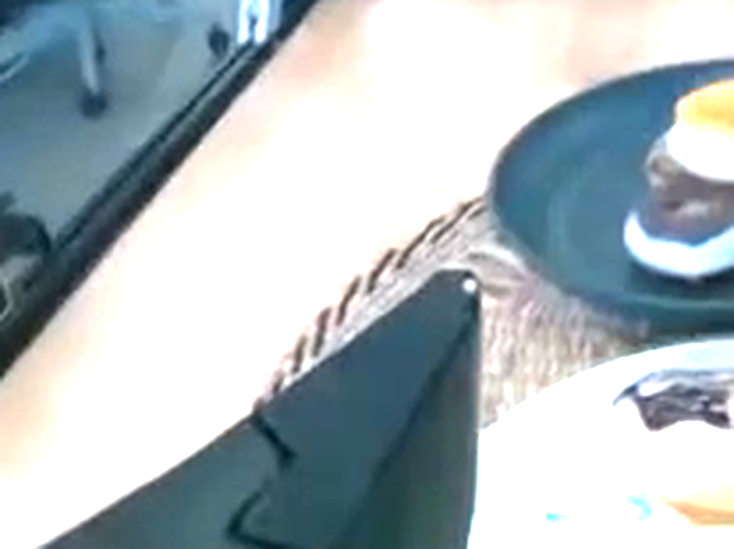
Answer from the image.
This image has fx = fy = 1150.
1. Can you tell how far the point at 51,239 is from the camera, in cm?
It's about 56.1 centimeters away.
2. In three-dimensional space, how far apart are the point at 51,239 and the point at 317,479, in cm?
I'd say 50.9 centimeters.
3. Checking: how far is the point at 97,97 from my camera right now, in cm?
Around 286.5 centimeters.
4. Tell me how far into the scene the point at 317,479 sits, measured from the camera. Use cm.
I'd say 7.2 centimeters.
